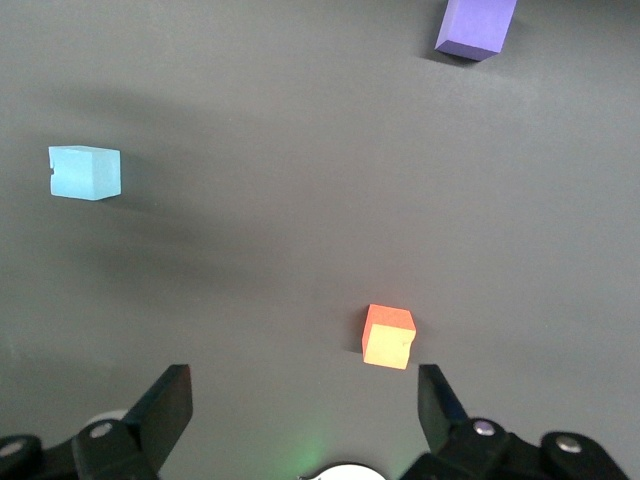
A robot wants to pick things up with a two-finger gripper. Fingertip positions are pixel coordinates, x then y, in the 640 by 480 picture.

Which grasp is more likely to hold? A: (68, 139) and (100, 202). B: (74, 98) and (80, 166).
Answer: A

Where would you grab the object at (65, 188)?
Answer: [[86, 139], [88, 202]]

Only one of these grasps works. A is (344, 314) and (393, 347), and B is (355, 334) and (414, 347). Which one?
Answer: B

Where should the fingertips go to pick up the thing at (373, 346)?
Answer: [[356, 330], [415, 341]]

